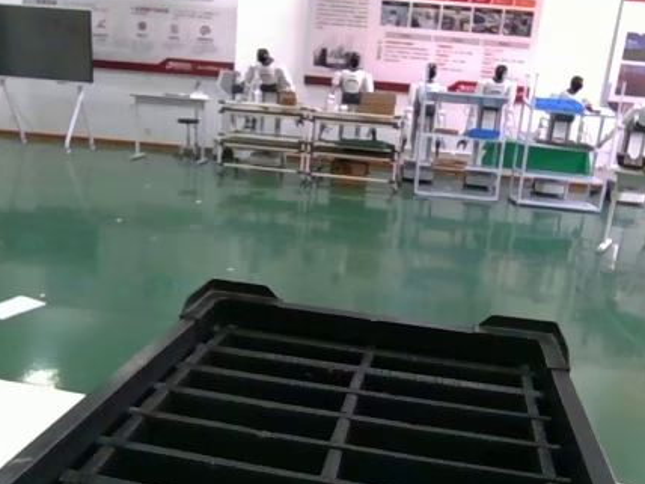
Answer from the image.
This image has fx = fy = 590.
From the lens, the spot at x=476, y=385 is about 479 mm away.
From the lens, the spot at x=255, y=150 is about 6053 mm away.
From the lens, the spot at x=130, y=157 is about 6501 mm away.
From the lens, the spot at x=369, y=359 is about 519 mm away.
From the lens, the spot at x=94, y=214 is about 4355 mm away.
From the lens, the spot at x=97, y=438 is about 375 mm away.
